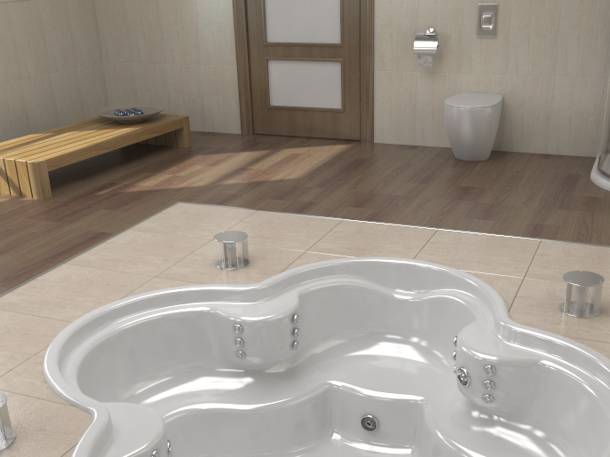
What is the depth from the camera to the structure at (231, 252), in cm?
352.2
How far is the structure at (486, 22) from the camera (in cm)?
503.4
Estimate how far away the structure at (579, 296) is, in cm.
298.3
